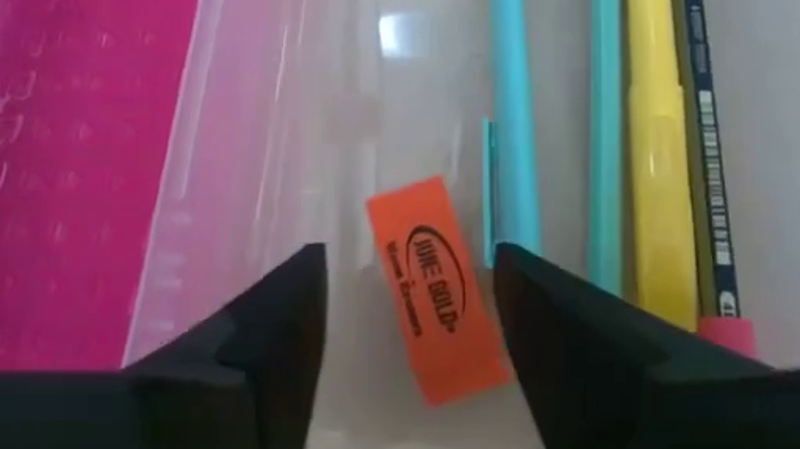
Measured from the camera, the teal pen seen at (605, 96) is 12.0 centimetres away.
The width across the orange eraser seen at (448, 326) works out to 1.9 centimetres.
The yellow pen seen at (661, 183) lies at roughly 10.8 centimetres from the camera.
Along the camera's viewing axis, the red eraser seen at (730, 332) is 9.7 centimetres out.
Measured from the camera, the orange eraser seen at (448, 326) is 11.1 centimetres away.
